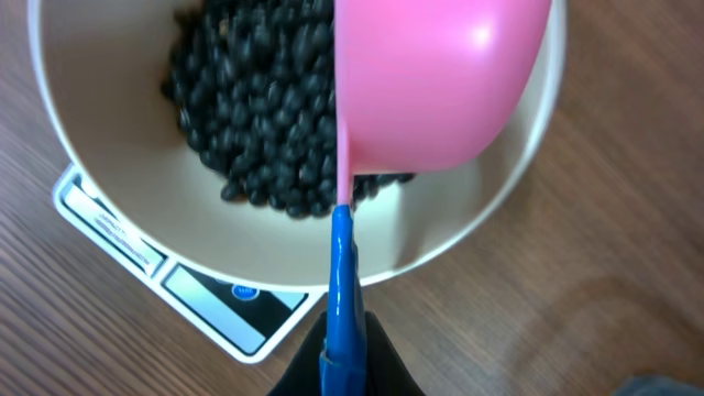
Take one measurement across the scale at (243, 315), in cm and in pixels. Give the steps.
Real size ≈ 14.7 cm
Opposite edges: (59, 213), (289, 331)
Size in the image = sqrt((289 - 59)^2 + (331 - 213)^2) = 259 px
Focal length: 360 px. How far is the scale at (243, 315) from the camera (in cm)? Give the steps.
Distance from the camera = focal length * real size / size in the image = 360 * 14.7 / 259 = 20.4 cm
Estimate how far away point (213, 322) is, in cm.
20.4
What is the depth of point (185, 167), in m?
0.16
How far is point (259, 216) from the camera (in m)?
0.16
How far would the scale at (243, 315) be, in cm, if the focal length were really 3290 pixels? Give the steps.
Distance from the camera = focal length * real size / size in the image = 3290 * 14.7 / 259 = 186.7 cm
